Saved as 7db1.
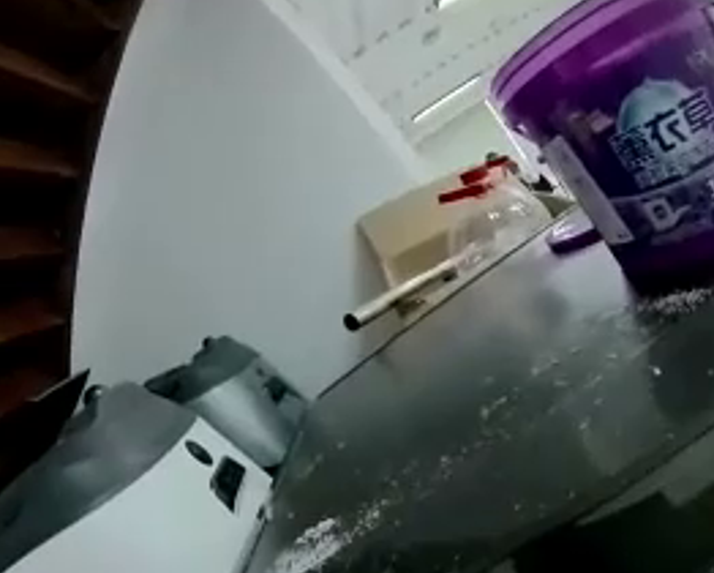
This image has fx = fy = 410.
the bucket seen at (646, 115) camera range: 0.7 ft
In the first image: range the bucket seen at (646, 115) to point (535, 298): 0.7 ft
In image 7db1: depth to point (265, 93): 5.1 ft
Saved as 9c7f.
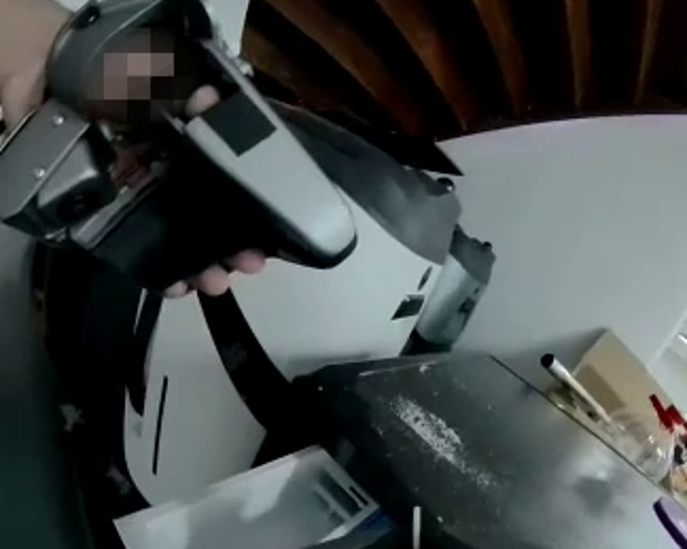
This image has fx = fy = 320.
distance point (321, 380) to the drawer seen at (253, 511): 0.3 ft
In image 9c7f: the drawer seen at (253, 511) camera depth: 0.6 ft
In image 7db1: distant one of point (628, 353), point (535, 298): point (535, 298)
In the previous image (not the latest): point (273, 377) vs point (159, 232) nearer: point (273, 377)
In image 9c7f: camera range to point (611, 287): 3.8 ft
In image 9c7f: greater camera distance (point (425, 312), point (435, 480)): point (425, 312)
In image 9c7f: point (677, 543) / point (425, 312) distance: 3.2 ft
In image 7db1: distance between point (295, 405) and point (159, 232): 2.8 ft
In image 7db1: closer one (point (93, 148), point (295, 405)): point (295, 405)
